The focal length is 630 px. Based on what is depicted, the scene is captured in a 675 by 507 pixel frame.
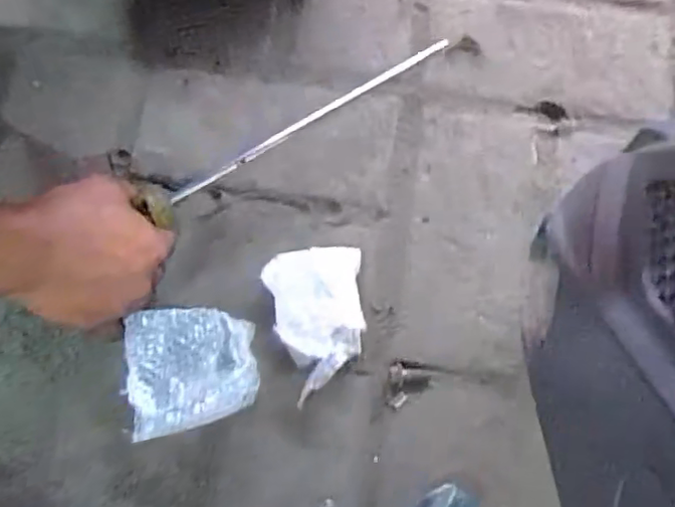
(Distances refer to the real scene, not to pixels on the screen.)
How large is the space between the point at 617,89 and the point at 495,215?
14.6 centimetres

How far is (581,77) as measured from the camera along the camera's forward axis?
501mm

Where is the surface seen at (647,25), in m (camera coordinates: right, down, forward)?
(0.251, -0.184, 0.512)

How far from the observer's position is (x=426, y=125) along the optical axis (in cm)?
48.7

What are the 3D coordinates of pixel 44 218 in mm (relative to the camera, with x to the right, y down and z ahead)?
(-167, -20, 359)

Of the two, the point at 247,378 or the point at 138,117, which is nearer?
the point at 247,378

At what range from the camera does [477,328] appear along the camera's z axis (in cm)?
44.8

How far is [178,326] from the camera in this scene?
1.401ft

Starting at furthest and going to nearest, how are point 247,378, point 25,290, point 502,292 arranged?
point 502,292, point 247,378, point 25,290

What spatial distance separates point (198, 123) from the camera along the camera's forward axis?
483 millimetres

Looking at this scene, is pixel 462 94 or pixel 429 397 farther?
pixel 462 94

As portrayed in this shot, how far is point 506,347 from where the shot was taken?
17.56 inches

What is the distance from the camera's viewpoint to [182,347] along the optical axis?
42.4 centimetres

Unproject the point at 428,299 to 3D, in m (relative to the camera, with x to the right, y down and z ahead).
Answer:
(0.065, 0.033, 0.453)

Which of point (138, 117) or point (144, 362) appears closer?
point (144, 362)

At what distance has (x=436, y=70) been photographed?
0.50m

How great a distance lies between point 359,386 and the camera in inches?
17.09

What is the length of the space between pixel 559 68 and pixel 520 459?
11.82 inches

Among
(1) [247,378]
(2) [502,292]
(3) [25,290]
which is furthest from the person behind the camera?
(2) [502,292]

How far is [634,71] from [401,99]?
0.19 m

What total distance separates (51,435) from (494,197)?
13.88 inches

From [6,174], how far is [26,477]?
0.21m

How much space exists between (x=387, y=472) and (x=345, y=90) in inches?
11.21
